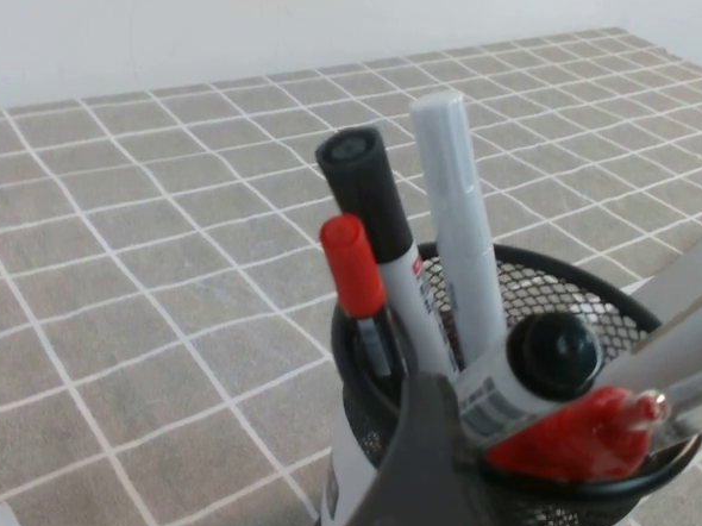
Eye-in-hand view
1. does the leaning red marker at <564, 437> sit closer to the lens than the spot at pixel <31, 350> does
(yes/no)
Yes
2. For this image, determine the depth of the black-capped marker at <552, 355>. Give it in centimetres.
11.4 centimetres
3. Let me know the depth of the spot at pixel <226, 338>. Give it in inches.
12.2 inches
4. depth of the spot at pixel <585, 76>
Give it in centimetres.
66.7 centimetres
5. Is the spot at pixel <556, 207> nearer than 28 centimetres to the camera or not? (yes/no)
No
